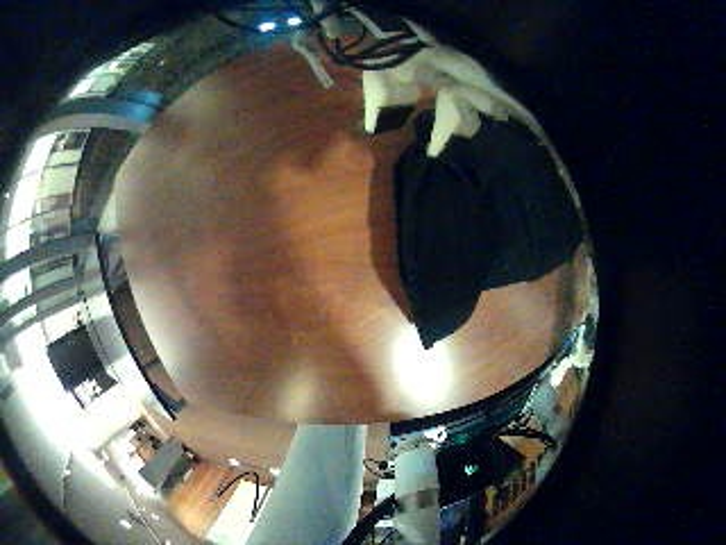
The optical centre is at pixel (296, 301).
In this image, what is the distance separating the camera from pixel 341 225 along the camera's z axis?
0.140 metres

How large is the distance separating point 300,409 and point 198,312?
20.8cm

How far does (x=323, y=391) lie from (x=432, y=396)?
0.475ft

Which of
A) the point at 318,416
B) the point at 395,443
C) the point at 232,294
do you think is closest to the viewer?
the point at 232,294

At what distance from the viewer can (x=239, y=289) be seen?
0.629ft

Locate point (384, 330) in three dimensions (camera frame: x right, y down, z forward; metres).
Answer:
(0.089, 0.028, 0.157)

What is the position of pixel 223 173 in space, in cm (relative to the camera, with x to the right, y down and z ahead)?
(-8.0, -14.4, 15.3)

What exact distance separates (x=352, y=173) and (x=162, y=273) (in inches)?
11.52

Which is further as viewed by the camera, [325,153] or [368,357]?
[368,357]

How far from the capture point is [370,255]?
141 mm

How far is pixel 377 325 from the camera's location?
0.158 meters

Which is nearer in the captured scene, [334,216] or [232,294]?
[334,216]

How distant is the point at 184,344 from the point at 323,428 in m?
0.995

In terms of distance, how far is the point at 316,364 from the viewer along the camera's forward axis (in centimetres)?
19.3

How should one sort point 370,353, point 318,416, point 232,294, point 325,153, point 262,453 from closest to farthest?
point 325,153 → point 370,353 → point 232,294 → point 318,416 → point 262,453

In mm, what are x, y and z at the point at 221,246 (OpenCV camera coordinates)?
(-85, -64, 181)

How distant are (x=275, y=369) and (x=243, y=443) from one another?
2.703 m

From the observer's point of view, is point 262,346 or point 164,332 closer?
point 262,346

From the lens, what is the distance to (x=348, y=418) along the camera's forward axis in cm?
20.8

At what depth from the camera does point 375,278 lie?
145 millimetres

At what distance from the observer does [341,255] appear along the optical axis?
0.487 feet

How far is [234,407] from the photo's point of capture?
0.279 metres
